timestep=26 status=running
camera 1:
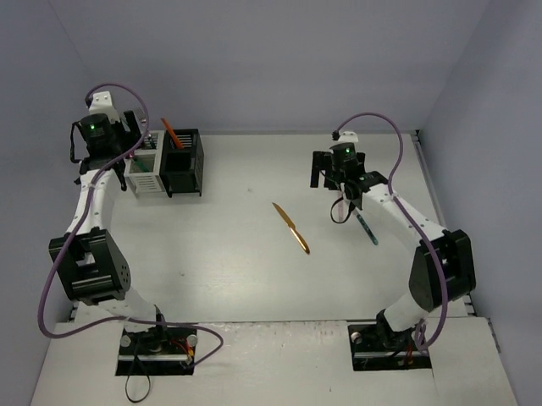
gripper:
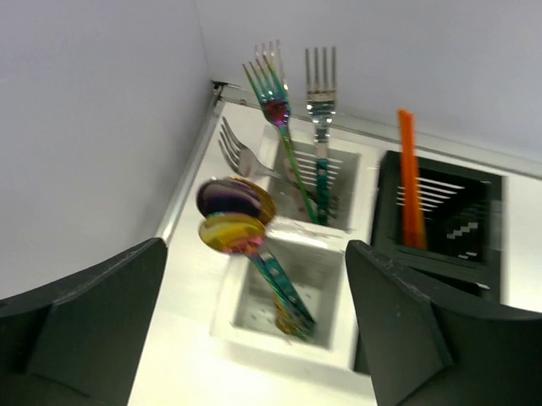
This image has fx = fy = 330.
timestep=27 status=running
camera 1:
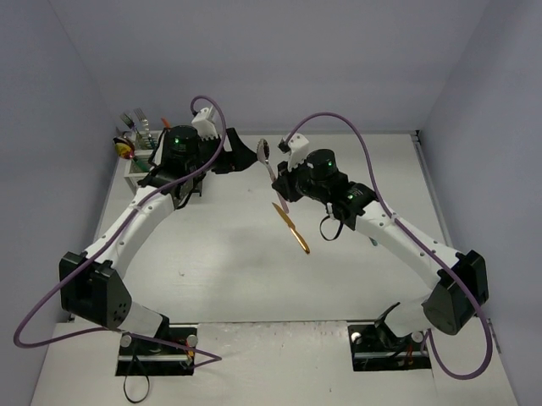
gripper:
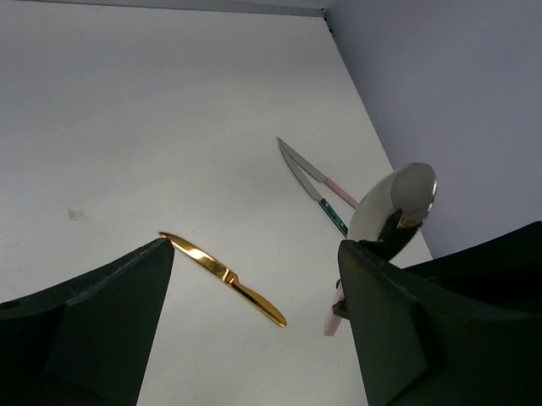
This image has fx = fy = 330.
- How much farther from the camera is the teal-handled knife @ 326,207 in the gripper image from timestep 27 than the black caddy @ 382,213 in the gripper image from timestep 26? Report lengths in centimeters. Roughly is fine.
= 30
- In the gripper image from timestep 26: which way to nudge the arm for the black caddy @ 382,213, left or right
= right
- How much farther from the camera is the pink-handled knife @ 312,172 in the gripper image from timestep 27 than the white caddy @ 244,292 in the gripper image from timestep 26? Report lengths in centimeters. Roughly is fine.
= 32
